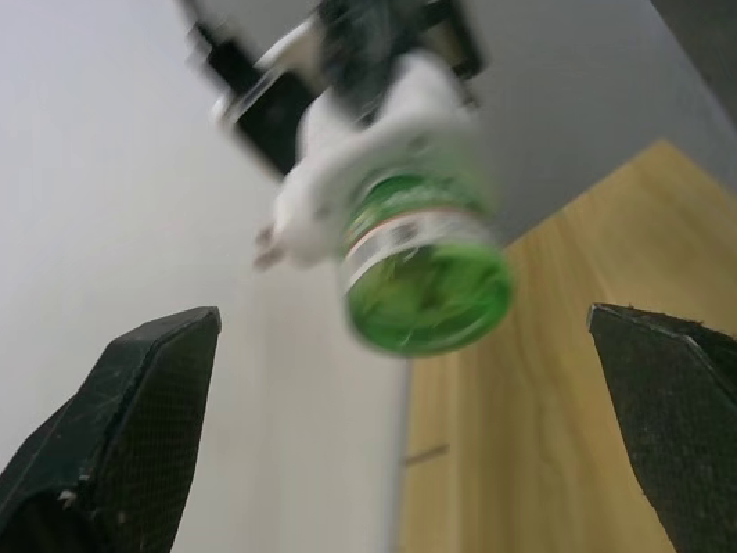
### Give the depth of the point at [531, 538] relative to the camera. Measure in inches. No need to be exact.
12 inches.

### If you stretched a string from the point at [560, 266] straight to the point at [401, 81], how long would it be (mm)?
358 millimetres.

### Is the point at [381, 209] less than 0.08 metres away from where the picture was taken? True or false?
False.

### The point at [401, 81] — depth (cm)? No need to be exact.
16 centimetres.

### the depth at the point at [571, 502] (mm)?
298 millimetres.

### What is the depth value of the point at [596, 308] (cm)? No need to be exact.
11 centimetres.

